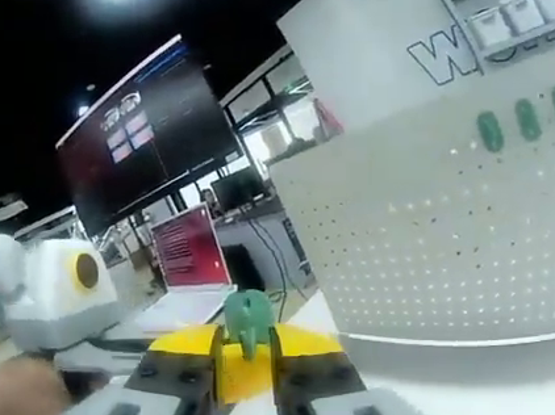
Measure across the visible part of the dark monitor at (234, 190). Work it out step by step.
Physical span: about 57.8 cm
Edge pixels: (217, 199), (261, 179)
Span in the image = sqrt((261 - 217)^2 + (199 - 179)^2) = 48 px
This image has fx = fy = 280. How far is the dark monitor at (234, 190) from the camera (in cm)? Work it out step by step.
Depth = focal length * physical span / span in the image = 280 * 57.8 / 48 = 337.2 cm
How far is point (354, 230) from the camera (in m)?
0.39
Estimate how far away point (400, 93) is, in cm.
223.9
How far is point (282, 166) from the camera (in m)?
0.45
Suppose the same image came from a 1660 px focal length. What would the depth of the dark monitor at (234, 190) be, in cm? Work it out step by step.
Depth = focal length * physical span / span in the image = 1660 * 57.8 / 48 = 1998.9 cm
